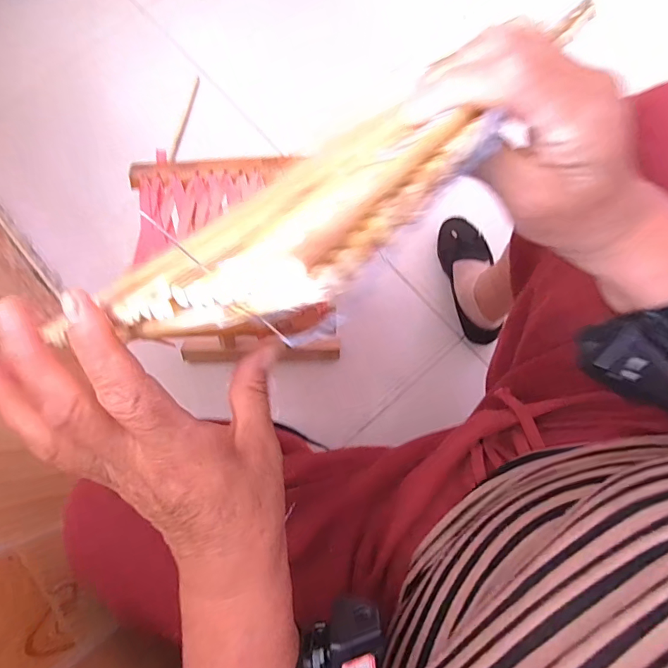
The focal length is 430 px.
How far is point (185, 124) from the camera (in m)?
0.877
